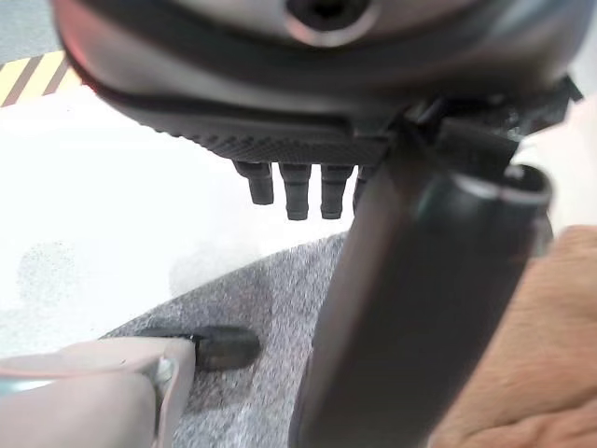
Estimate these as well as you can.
Question: Quick one: depth of point column 253, row 269?
Answer: 53.0 cm

Question: Which one's nearer, point column 169, row 308 or point column 175, row 55?
Answer: point column 175, row 55

Question: What depth does the camera see point column 175, row 328 at?
Answer: 46.8 cm

Question: What's nearer the camera in this picture, point column 157, row 51 or point column 187, row 235?
Answer: point column 157, row 51

Question: I need to know: is point column 280, row 413 over 80 cm from the camera? Return a boolean.
Answer: false

Question: Straight-line distance, point column 157, row 51 to point column 175, row 55?
Answer: 0.3 cm

